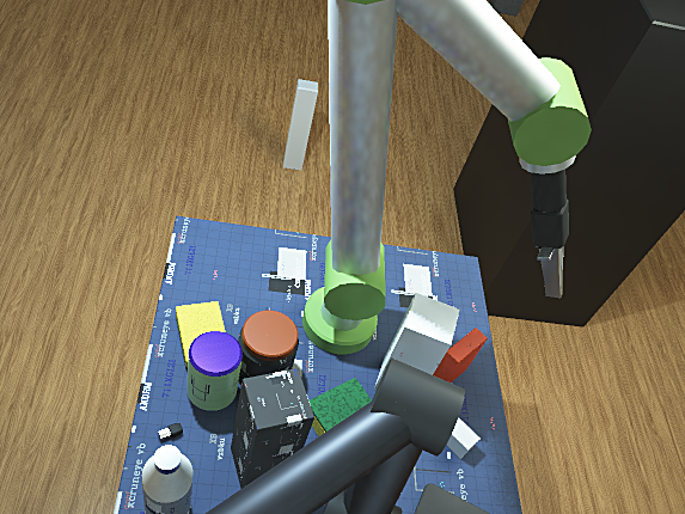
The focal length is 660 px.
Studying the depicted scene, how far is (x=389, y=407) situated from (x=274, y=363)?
11.95 inches

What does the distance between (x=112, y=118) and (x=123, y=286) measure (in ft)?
2.490

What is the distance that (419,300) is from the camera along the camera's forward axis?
3.112 feet

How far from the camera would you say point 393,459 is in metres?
0.695

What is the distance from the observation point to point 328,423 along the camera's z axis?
0.948 m

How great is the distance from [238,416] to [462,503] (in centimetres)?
35.8

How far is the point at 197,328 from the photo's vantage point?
3.348ft

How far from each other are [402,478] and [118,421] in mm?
1161

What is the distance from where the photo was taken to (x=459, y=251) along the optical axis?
2315mm

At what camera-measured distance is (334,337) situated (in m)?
1.052

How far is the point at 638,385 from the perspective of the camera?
6.853 feet

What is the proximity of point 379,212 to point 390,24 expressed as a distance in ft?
0.881

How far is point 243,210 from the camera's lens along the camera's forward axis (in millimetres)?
2227

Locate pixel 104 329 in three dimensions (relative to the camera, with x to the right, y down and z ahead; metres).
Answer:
(-0.663, 0.202, 1.827)

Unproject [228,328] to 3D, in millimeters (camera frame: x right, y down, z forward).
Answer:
(-185, 116, 1065)

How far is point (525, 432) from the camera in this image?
1.889 metres

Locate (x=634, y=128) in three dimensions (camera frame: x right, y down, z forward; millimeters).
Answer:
(691, -304, 1575)
